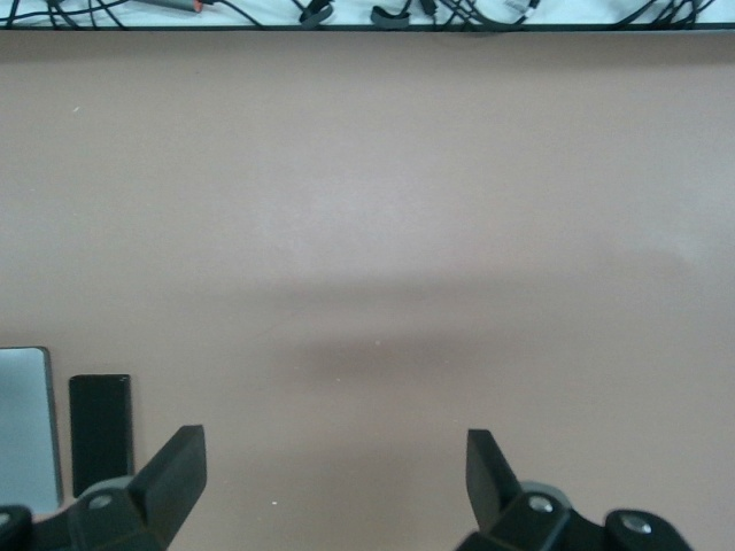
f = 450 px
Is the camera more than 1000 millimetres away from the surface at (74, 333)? No.
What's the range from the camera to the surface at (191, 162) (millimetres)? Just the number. 542
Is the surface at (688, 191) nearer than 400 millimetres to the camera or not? No.
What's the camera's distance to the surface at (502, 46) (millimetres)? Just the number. 544
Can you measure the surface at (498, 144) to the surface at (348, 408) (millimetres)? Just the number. 383
